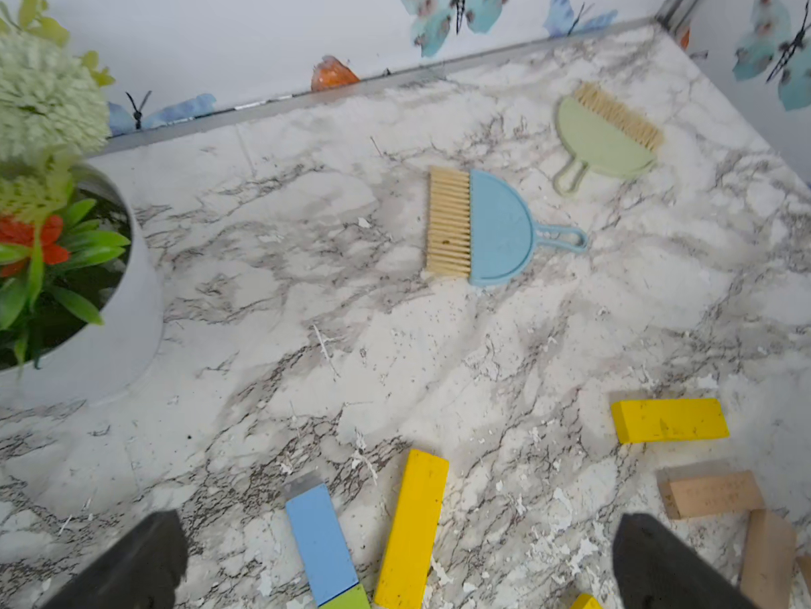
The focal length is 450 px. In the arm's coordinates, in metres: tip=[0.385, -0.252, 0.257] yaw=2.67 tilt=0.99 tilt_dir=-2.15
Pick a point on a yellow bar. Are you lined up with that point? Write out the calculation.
Yellow bar: pixel (404, 571)
Spot straight below the gripper: (337, 543)
Gap right in the picture ≈ 0.043 m
Gap up in the picture ≈ -0.015 m
Picture right, in the arm's axes = (cos(yaw), sin(yaw)) = (cos(2.67), sin(2.67)) = (-0.891, 0.454)
Picture up, in the arm's axes = (-sin(yaw), cos(yaw)) = (-0.454, -0.891)
Move = gap right × picture right + gap up × picture up = 0.043 × (-0.891, 0.454) + (-0.015) × (-0.454, -0.891) = (-0.032, 0.033) m
New position = tip + move = (0.385, -0.252) + (-0.032, 0.033) = (0.353, -0.219) m
Length of the move = √((-0.032)² + 0.033²) = 0.046 m
Lined up (within 0.02 m)? 0.046 ≥ 0.02, so no
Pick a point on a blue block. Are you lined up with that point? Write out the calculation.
Blue block: pixel (319, 537)
Spot straight below the gripper: (337, 543)
Gap right in the picture ≈ -0.012 m
Gap up in the picture ≈ 0.003 m
Picture right, in the arm's axes = (cos(yaw), sin(yaw)) = (cos(2.67), sin(2.67)) = (-0.891, 0.454)
Picture up, in the arm's axes = (-sin(yaw), cos(yaw)) = (-0.454, -0.891)
Move = gap right × picture right + gap up × picture up = -0.012 × (-0.891, 0.454) + 0.003 × (-0.454, -0.891) = (0.009, -0.008) m
New position = tip + move = (0.385, -0.252) + (0.009, -0.008) = (0.394, -0.260) m
Length of the move = √(0.009² + (-0.008)²) = 0.012 m
Lined up (within 0.02 m)? 0.012 < 0.02, so yes
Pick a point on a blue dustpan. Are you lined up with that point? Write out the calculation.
Blue dustpan: pixel (507, 232)
Spot straight below the gripper: (337, 543)
Gap right in the picture ≈ 0.145 m
Gap up in the picture ≈ 0.240 m
Picture right, in the arm's axes = (cos(yaw), sin(yaw)) = (cos(2.67), sin(2.67)) = (-0.891, 0.454)
Picture up, in the arm's axes = (-sin(yaw), cos(yaw)) = (-0.454, -0.891)
Move = gap right × picture right + gap up × picture up = 0.145 × (-0.891, 0.454) + 0.240 × (-0.454, -0.891) = (-0.238, -0.148) m
New position = tip + move = (0.385, -0.252) + (-0.238, -0.148) = (0.147, -0.400) m
Length of the move = √((-0.238)² + (-0.148)²) = 0.280 m
Lined up (within 0.02 m)? 0.280 ≥ 0.02, so no
